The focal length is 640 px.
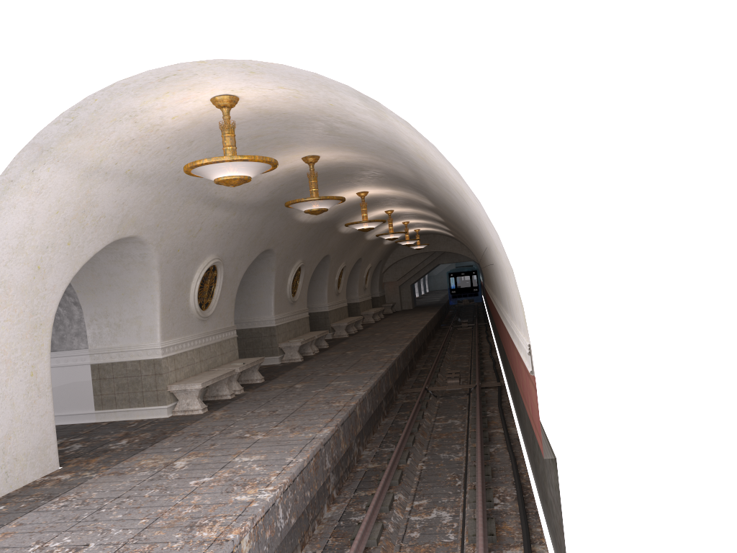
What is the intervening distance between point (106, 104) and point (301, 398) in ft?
20.4

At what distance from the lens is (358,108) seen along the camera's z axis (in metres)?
6.39

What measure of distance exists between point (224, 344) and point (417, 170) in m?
6.02

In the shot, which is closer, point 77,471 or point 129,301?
point 77,471

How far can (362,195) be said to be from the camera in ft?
49.9

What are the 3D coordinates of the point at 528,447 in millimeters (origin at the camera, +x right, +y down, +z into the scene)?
(2321, 2477, 9249)

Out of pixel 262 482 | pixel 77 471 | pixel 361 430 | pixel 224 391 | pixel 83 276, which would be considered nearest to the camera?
pixel 262 482

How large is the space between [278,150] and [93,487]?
5277 mm

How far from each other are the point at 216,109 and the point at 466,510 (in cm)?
563

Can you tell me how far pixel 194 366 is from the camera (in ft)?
38.1

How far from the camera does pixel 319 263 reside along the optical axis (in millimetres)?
21712

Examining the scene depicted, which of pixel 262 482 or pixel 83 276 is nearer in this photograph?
pixel 262 482

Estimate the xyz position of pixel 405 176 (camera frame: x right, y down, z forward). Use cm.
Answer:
(65, -176, 1120)

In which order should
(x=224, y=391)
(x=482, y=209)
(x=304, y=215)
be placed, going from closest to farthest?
(x=482, y=209)
(x=224, y=391)
(x=304, y=215)

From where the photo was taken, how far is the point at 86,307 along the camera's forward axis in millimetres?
10596

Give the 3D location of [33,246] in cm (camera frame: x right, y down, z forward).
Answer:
(-373, -33, 710)

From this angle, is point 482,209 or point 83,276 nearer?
point 482,209

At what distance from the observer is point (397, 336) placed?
67.4 feet

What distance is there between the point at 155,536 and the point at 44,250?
12.3ft

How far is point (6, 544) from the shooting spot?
5354mm

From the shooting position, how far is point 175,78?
19.9ft

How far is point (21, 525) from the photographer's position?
5810 millimetres

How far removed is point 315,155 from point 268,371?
638cm
